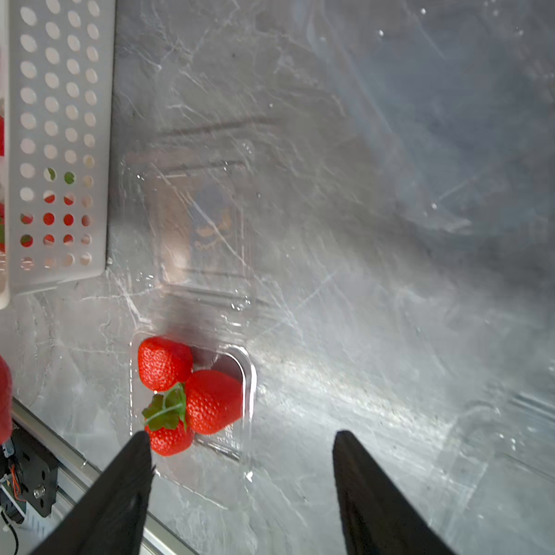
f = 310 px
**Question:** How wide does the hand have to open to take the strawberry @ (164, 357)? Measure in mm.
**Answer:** I'd estimate 37 mm.

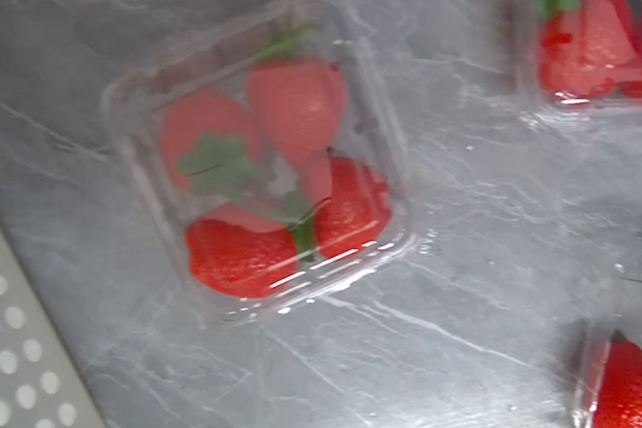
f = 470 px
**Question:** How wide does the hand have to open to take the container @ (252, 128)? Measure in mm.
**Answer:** I'd estimate 118 mm.

